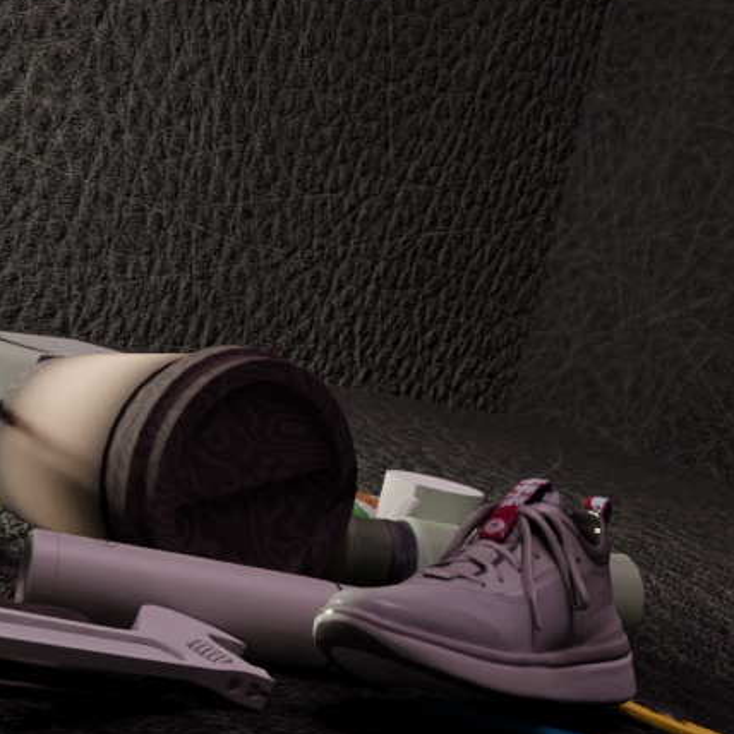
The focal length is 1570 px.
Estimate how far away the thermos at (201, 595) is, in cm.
90.0
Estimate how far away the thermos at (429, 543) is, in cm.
110.2
